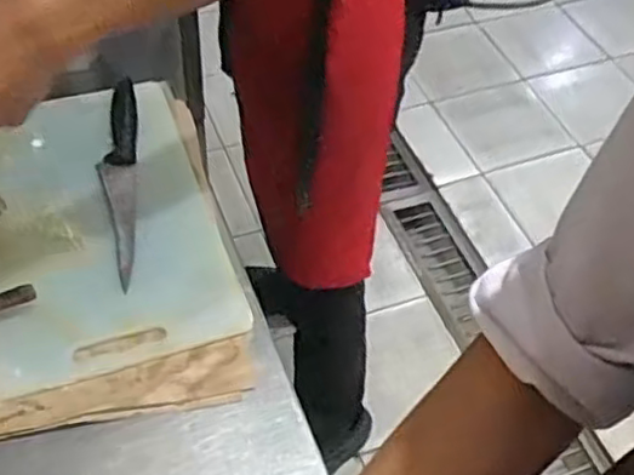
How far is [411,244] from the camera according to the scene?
1.908 metres

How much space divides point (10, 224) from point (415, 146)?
159.1 centimetres

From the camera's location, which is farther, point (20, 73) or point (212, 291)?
point (212, 291)

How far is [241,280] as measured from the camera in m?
0.736

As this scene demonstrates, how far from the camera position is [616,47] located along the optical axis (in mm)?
2568

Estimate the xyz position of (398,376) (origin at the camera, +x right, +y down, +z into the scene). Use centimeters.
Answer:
(17.1, 29.1, 166.2)

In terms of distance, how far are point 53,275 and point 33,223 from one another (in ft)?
0.229

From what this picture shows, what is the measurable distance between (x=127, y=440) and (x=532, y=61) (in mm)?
2083

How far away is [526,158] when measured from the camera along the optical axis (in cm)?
207.0

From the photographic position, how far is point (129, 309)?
698mm

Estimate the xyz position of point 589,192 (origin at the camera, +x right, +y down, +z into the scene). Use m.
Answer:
(0.134, -0.022, 0.388)

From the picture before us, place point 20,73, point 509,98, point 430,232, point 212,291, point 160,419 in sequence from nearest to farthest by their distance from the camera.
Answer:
1. point 20,73
2. point 160,419
3. point 212,291
4. point 430,232
5. point 509,98

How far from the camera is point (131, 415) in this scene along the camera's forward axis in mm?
639

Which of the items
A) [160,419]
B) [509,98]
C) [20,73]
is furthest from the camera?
[509,98]

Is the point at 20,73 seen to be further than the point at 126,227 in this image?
No

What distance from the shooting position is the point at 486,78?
2290 mm

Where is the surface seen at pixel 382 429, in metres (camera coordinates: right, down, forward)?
(0.129, 0.377, 1.556)

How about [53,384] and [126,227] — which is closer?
[53,384]

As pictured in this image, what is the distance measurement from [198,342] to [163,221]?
0.136 metres

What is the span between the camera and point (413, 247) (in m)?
1.902

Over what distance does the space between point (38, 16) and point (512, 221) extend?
1561 mm

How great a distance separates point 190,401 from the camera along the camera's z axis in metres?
0.652

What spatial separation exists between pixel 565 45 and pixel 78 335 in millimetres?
2194
